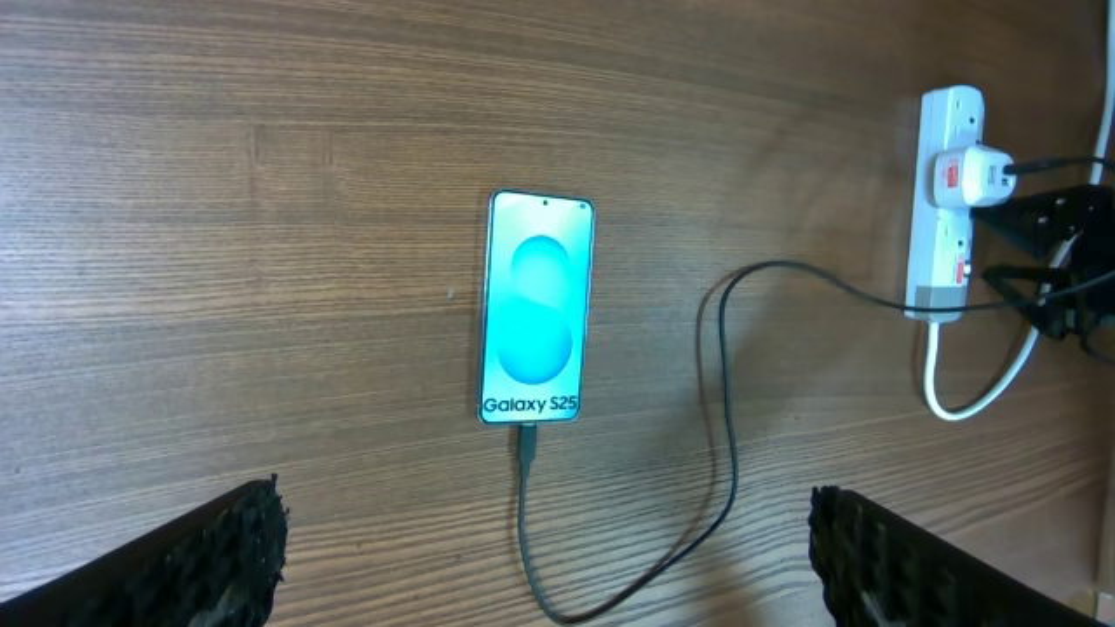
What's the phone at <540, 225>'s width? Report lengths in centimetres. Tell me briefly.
The real width of the phone at <540, 225> is roughly 6.7 centimetres.
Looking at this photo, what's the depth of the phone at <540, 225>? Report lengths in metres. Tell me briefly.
The camera sees the phone at <540, 225> at a depth of 0.355 metres.
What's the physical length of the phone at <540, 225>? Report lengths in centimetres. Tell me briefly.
End to end, the phone at <540, 225> spans about 14.4 centimetres.
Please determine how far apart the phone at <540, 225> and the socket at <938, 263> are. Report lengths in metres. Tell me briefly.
Between the phone at <540, 225> and the socket at <938, 263>, the distance is 0.378 metres.
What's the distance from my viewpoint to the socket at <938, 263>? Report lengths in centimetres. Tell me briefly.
The z-distance from the camera to the socket at <938, 263> is 49.9 centimetres.
